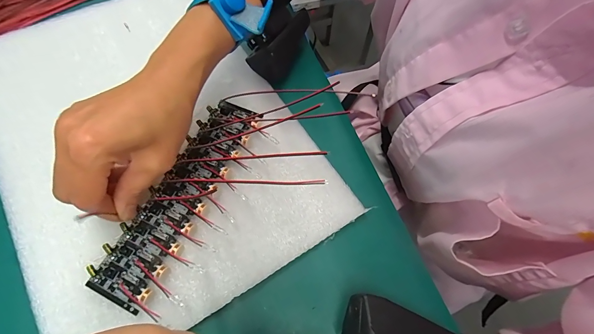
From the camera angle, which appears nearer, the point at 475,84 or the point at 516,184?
the point at 516,184

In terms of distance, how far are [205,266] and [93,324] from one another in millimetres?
73

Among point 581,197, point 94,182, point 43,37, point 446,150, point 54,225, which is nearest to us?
point 581,197

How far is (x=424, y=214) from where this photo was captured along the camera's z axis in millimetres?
277

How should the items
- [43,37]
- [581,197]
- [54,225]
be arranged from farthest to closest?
1. [43,37]
2. [54,225]
3. [581,197]

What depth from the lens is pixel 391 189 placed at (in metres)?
0.344

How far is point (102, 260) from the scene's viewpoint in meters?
0.212

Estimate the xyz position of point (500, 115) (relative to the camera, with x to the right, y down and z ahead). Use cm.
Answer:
(11.0, -2.7, 17.1)

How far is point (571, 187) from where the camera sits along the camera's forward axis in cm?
15.4

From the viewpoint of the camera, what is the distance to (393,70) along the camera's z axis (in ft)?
0.810

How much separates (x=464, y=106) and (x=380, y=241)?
0.109 metres

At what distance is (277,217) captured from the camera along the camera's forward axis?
0.231 m

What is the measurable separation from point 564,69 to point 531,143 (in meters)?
0.043

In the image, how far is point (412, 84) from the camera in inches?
8.69

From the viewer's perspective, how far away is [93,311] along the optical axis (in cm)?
20.0

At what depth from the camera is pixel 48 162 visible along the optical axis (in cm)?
24.3

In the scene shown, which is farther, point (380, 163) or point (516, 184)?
point (380, 163)

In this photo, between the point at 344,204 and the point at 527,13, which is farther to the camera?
the point at 344,204

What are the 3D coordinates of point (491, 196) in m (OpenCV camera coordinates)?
(0.110, 0.017, 0.179)

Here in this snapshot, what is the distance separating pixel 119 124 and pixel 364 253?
18.0 centimetres

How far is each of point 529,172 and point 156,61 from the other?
0.225 metres

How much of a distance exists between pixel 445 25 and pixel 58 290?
0.966ft

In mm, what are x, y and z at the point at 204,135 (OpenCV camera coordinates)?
(-73, -25, 252)
